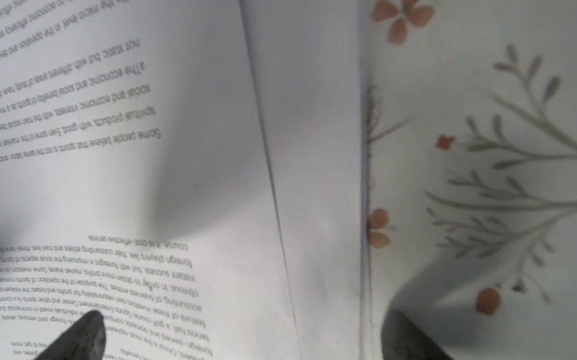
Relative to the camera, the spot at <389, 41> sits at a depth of 3.0in.
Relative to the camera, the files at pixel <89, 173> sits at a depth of 4.2in.
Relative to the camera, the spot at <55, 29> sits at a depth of 3.6in.
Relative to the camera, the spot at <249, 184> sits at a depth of 3.8in.
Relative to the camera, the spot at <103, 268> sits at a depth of 4.9in.
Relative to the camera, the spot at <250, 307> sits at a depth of 4.5in.
